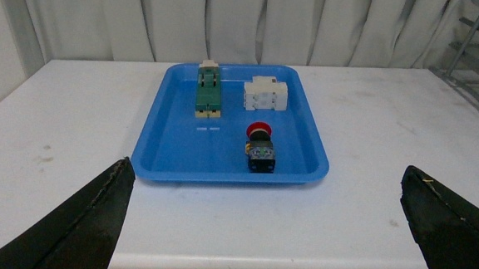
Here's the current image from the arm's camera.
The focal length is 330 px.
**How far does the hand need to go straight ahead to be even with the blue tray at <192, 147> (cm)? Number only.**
32.0

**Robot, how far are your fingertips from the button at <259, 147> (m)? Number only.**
0.363

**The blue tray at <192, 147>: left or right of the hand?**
left

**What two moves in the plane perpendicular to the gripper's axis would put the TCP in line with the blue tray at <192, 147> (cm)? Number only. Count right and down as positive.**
[-6.9, 25.6]

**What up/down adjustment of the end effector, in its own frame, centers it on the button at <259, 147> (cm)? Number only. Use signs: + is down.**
22.6

